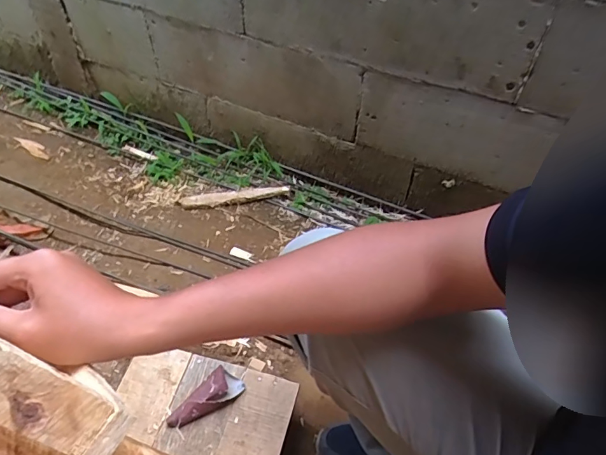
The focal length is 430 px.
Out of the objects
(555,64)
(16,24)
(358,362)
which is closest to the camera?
(358,362)

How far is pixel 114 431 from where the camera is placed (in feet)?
0.769

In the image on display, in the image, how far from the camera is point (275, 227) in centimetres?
109.8

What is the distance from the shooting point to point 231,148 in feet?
4.057

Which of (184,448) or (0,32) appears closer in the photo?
(184,448)

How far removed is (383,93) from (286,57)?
0.231m

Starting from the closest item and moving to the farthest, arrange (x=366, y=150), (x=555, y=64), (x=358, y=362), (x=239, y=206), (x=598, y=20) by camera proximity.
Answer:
(x=358, y=362) → (x=598, y=20) → (x=555, y=64) → (x=366, y=150) → (x=239, y=206)

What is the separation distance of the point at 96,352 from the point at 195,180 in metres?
0.998

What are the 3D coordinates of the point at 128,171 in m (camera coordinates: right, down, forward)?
(-0.526, -0.170, 1.312)

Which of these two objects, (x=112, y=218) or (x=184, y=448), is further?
(x=112, y=218)

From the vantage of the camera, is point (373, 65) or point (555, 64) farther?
point (373, 65)

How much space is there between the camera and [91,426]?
22.8 centimetres

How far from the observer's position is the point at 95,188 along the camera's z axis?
1.233m

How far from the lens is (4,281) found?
30.4cm

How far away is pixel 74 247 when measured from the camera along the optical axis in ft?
3.516

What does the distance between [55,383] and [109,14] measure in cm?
117.9

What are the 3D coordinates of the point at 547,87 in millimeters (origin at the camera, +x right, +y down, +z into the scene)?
(407, -233, 723)

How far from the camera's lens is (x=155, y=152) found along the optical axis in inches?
51.71

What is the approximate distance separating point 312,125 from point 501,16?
486 mm

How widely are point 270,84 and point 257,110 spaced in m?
0.098

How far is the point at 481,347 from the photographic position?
1.387 ft

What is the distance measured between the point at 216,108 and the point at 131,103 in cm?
33.5

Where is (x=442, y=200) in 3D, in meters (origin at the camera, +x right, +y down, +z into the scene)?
(0.322, -0.063, 1.005)
